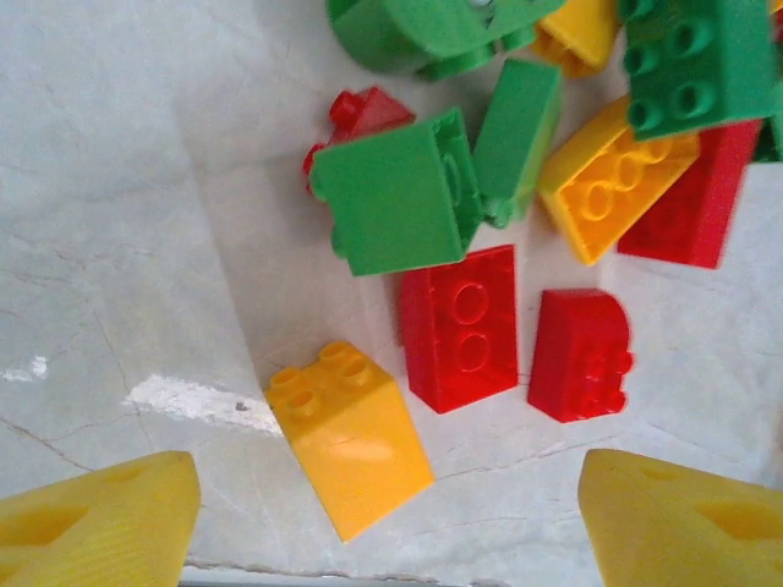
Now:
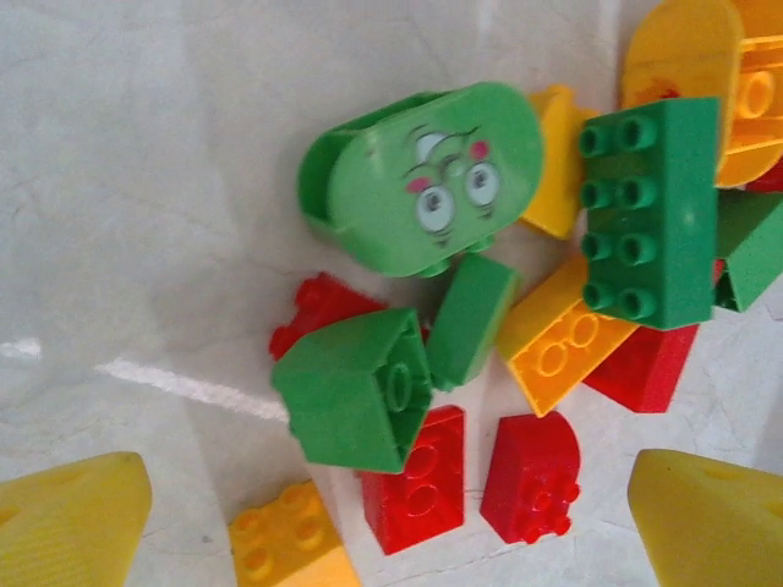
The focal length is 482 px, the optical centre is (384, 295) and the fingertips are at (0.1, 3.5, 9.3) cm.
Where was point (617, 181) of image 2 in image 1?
out of view
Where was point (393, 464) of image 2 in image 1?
[456, 248]
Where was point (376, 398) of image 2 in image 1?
[436, 159]
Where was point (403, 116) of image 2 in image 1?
out of view
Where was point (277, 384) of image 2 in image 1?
[318, 184]
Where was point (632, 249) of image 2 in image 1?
[684, 38]
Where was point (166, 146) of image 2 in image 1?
out of view
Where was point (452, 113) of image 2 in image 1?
out of view
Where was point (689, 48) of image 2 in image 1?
out of view
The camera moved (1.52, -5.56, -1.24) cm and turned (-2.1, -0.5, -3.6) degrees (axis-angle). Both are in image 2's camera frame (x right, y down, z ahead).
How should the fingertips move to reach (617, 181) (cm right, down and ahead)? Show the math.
Match in image 1: out of view, so can't triangulate
Depth by eye ~ 14.2 cm
Right of the camera = (x - centre x) * depth / focal length = (617 - 384) * 14.2 / 482 = 6.9 cm
Down from the camera = (y - centre y) * depth / focal length = (181 - 295) * 14.2 / 482 = -3.4 cm
Offset = (right, down, depth) - fingertips = (6.9, -3.4, 14.2) - (0.1, 3.5, 9.3) = (6.8, -6.9, 4.9) cm
If I closed now, would that point be between the fingertips? no
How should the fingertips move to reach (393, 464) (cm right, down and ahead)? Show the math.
Match in image 1: (456, 248)
Lens distortion: small
Corrected for the turn = (456, 248) rotated by (2.1, 0.5, 3.6) degrees = (464, 235)
Parallax in y = 235 - 464 = -229 px
Pixels from centre = 235 - 295 = -60 px
Depth = (focal length * move down - pixels from centre * move ahead) / parallax = (482 * (-5.56) - (-60) * (-1.24)) / (-229) = (-2679.92 - 74.4) / (-229) = -2754.32 / (-229) = 12.0 cm
Right of the camera = (x - centre x) * depth / focal length = (393 - 384) * 12.0 / 482 = 0.2 cm
Down from the camera = (y - centre y) * depth / focal length = (464 - 295) * 12.0 / 482 = 4.2 cm
Offset = (right, down, depth) - fingertips = (0.2, 4.2, 12.0) - (0.1, 3.5, 9.3) = (0.1, 0.7, 2.7) cm
If I closed now, would that point be between the fingertips? no
